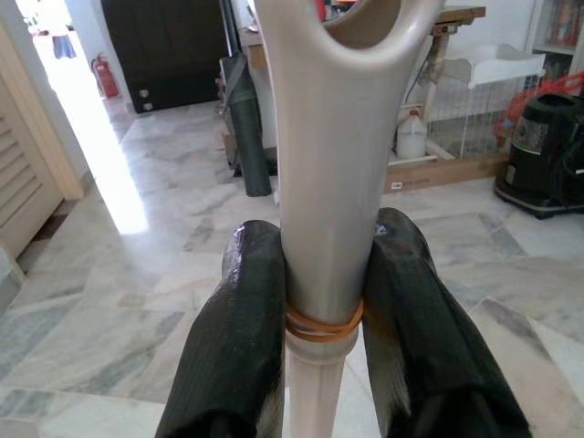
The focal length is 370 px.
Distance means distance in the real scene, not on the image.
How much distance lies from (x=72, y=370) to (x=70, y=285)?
39.1 cm

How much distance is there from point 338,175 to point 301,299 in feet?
0.113

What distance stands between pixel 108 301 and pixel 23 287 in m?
0.369

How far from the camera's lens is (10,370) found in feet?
3.284

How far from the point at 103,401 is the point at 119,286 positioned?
0.433 m

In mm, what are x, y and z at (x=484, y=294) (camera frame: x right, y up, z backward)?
(536, -220, -1053)

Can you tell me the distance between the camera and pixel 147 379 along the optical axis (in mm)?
934

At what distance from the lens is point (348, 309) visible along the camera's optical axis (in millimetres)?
88

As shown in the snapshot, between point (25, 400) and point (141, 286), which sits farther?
point (141, 286)

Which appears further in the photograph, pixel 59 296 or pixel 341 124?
pixel 59 296

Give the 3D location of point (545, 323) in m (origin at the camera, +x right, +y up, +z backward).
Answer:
(0.641, -0.275, -0.955)

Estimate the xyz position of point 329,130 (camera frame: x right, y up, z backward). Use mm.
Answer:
(6, 14, -62)

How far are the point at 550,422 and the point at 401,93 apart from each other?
98.3cm

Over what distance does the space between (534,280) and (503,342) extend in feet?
0.887

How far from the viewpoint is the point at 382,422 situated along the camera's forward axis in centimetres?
7.3

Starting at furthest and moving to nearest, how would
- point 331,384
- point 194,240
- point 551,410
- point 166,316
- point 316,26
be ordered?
point 194,240 → point 166,316 → point 551,410 → point 331,384 → point 316,26

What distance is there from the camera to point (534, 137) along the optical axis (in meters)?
1.299

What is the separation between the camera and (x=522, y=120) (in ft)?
4.405

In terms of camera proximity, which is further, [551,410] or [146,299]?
[146,299]

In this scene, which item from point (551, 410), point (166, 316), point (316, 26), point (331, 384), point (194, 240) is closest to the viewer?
point (316, 26)

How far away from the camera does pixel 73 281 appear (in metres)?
1.297

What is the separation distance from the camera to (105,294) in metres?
1.222

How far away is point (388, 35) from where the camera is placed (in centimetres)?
6.0
